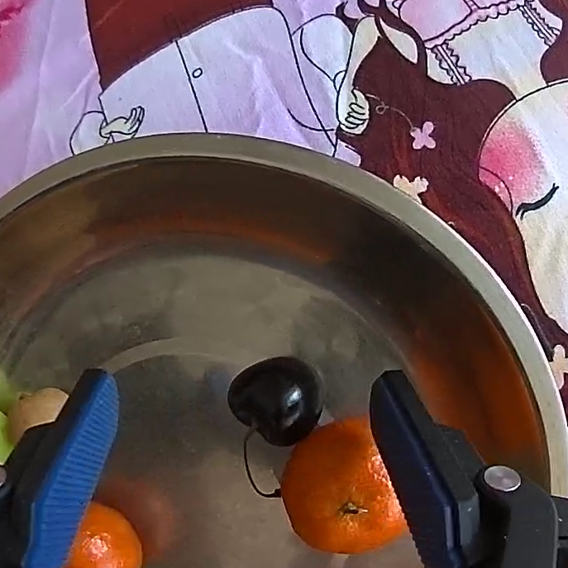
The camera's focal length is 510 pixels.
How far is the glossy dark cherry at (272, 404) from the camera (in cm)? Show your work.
Physical size ≈ 2.5 cm
Endpoints: (253, 430), (305, 362)
Size in the image = √((305 - 253)² + (430 - 362)²) = 86 px
Depth = focal length × physical size / size in the image = 510 × 2.5 / 86 = 14.8 cm
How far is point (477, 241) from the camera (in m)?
0.15
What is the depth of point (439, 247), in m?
0.12
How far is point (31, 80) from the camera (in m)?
0.21
